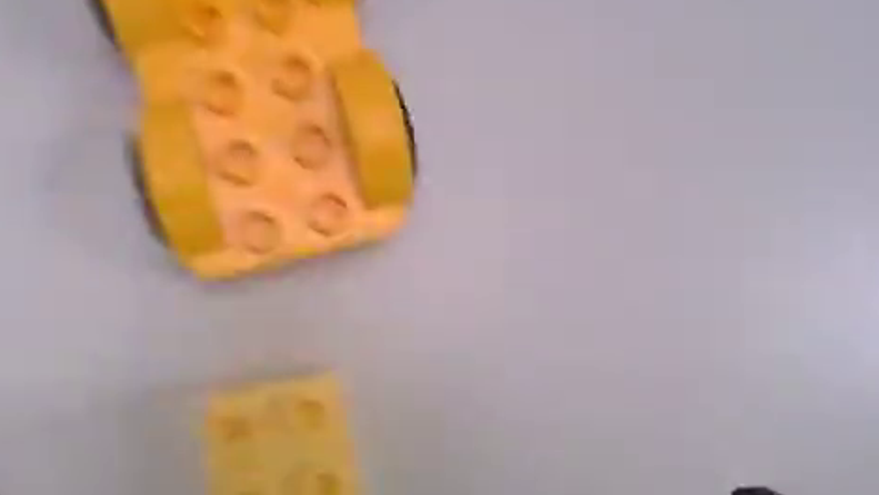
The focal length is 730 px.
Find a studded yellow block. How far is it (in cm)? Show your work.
Pixel: (285, 484)
Edge pixels: (213, 494), (356, 462)
Span in the image = √((356 − 213)² + (494 − 462)²) = 147 px
True span ≈ 3.2 cm
Distance = focal length × true span ÷ span in the image = 730 × 3.2 ÷ 147 = 15.9 cm
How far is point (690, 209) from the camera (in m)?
0.20
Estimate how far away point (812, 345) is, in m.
0.20
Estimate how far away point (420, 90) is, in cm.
18.9
